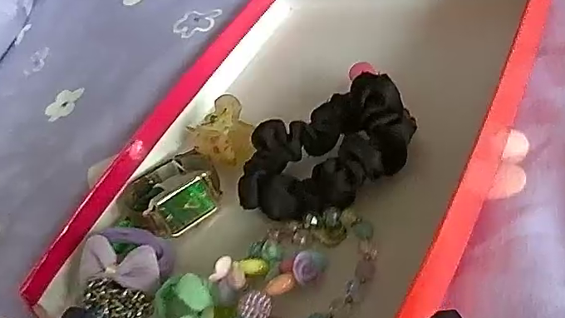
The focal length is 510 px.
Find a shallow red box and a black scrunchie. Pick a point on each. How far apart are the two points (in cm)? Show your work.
Shallow red box: at (452, 26), depth ≈ 25.8 cm
Black scrunchie: at (364, 120), depth ≈ 21.5 cm
Gap in the image plane ≈ 8.5 cm
Depth gap = 25.8 - 21.5 = 4.3 cm
Total distance = √(gap in the image plane² + depth gap²) = √(8.5² + 4.3²) = 9.5 cm
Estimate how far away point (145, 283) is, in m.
0.242
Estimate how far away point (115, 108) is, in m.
0.386
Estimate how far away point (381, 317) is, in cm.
17.3
